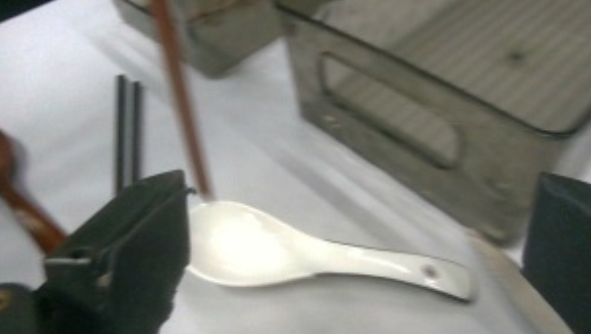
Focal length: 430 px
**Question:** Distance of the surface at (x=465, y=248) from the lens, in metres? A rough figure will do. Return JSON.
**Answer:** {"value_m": 0.20}

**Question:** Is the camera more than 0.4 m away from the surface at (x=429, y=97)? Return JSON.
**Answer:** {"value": false}

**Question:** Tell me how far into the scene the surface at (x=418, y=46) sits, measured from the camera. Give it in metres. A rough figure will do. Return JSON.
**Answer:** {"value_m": 0.30}

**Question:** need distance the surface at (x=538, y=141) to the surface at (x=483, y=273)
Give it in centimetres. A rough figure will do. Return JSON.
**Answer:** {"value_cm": 7}

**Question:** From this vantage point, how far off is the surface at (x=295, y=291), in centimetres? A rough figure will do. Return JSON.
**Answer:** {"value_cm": 20}

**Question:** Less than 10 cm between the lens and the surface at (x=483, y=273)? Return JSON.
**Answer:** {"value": false}

